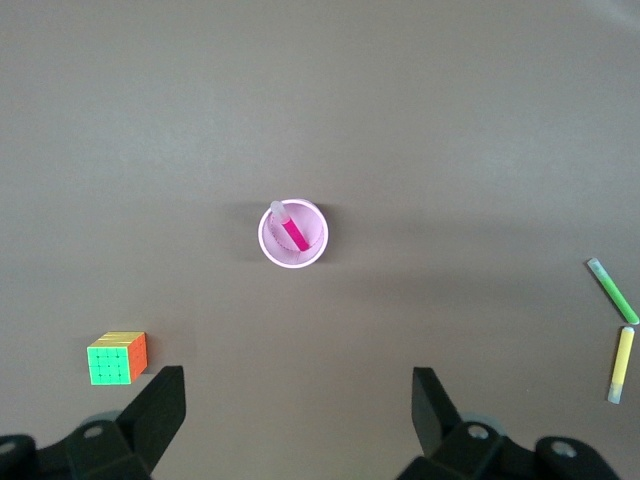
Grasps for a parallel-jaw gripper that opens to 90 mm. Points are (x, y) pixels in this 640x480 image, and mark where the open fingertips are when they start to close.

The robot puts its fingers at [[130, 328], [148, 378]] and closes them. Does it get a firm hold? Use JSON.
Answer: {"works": true}

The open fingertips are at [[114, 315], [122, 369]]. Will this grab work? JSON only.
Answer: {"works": false, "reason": "finger_hits_object"}

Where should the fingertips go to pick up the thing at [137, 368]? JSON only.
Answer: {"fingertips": [[90, 337], [146, 348]]}

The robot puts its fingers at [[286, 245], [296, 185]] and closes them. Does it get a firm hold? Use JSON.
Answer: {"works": true}

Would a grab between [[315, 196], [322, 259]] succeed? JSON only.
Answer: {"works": true}

